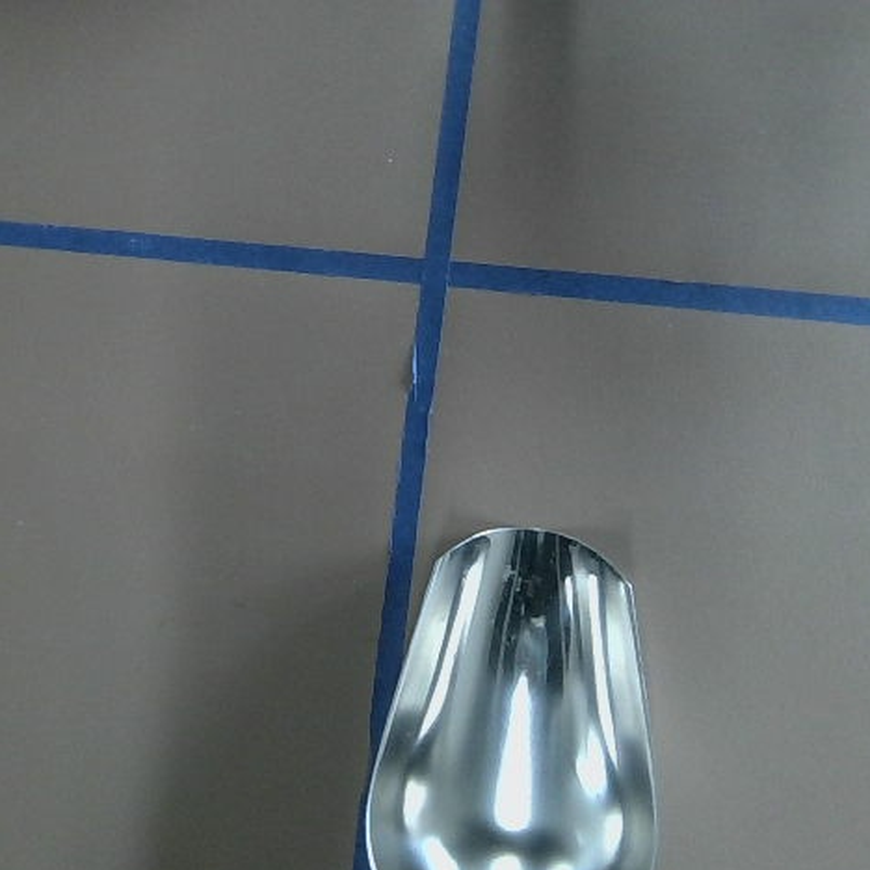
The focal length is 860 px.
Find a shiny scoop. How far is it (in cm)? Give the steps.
Pixel: (517, 725)
Edge pixels: (389, 710), (647, 710)
Size in the image = 647 − 389 = 258 px
Real size ≈ 9.4 cm
Depth = focal length × real size ÷ size in the image = 860 × 9.4 ÷ 258 = 31.3 cm
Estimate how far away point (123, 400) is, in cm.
35.0
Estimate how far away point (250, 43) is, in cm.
34.4
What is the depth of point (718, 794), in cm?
32.3
